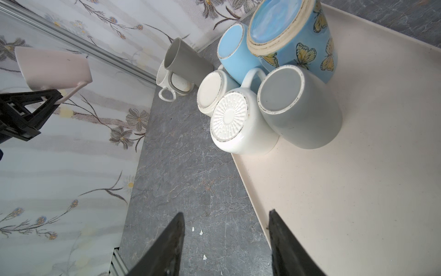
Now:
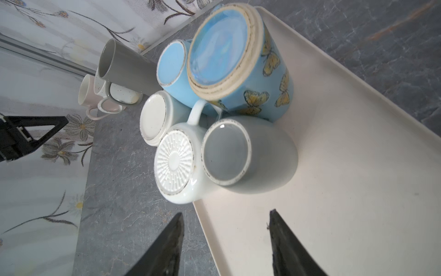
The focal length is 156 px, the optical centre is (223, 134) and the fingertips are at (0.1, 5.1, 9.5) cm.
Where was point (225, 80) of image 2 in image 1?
[282, 33]
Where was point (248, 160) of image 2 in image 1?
[302, 88]
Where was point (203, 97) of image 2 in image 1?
[261, 55]
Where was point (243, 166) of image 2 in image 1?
[297, 95]
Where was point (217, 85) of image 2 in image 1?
[275, 39]
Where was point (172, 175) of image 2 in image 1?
[227, 127]
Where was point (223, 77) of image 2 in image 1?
[281, 32]
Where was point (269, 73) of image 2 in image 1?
[318, 30]
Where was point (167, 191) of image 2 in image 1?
[222, 139]
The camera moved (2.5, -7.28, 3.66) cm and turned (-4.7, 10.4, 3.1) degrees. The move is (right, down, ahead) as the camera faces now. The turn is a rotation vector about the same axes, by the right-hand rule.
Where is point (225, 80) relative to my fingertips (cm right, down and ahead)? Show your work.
Same point in image 1: (282, 33)
Lens distortion: small, but non-square pixels can throw off triangulation
Estimated depth ≈ 12.6 cm
Right of the camera ≈ 0.1 cm
Down from the camera ≈ -4.0 cm
From the fingertips = (right, down, depth) − fingertips = (0.1, -4.0, 12.6) − (0.1, 5.1, 9.5) = (0.0, -9.1, 3.1) cm
Is that point where the fingertips would close? no
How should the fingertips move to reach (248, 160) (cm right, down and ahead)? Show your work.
Same point in image 1: (302, 88)
Lens distortion: small
With the camera's turn undone = (302, 88) rotated by (4.7, -10.4, -3.1) degrees = (268, 74)
Shift in y = 74 − 160 = -86 px
Pixels from centre = 74 − 134 = -60 px
Depth = (focal length × move down − pixels from centre × move ahead) ÷ shift = (156 × (-7.28) − (-60) × 3.66) ÷ (-86) = (-1135.68 − (-219.6)) ÷ (-86) = -916.08 ÷ (-86) = 10.7 cm
Right of the camera = (x − centre x) × depth ÷ focal length = (248 − 223) × 10.7 ÷ 156 = 1.7 cm
Down from the camera = (y − centre y) × depth ÷ focal length = (160 − 134) × 10.7 ÷ 156 = 1.8 cm
From the fingertips = (right, down, depth) − fingertips = (1.7, 1.8, 10.7) − (0.1, 5.1, 9.5) = (1.6, -3.3, 1.2) cm
Is that point where the fingertips would close? no
